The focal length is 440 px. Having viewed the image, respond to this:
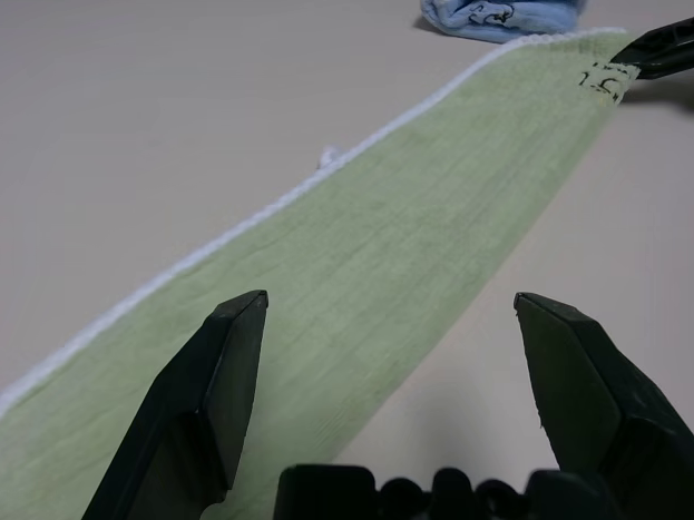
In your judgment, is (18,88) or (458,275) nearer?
(458,275)

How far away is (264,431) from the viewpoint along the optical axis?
0.517ft

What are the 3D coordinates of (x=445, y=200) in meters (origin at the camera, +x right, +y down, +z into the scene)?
(0.055, -0.033, 0.249)

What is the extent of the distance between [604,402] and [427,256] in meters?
0.145

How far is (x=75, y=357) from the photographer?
180 millimetres

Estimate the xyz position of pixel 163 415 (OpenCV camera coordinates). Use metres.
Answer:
(-0.031, 0.026, 0.073)

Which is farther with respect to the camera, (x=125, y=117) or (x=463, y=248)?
(x=125, y=117)

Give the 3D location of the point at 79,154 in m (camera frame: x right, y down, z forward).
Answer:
(-0.174, -0.069, 0.286)

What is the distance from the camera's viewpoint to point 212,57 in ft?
1.295

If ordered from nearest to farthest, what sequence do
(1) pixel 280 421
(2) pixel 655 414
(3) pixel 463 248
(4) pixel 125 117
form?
(2) pixel 655 414
(1) pixel 280 421
(3) pixel 463 248
(4) pixel 125 117

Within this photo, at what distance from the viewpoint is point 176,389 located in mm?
79

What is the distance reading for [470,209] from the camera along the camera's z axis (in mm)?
244

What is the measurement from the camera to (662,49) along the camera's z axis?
314 millimetres

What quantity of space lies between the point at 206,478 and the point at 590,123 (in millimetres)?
336

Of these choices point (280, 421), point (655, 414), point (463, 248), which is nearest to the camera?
point (655, 414)

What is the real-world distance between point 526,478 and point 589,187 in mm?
184

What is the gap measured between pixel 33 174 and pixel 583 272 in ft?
1.051

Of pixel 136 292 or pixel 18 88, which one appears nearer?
pixel 136 292

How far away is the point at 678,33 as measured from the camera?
1.022ft

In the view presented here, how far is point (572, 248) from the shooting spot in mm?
228

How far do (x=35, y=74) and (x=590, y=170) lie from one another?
43.9cm

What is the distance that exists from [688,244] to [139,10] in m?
0.553

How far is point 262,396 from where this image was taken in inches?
6.57
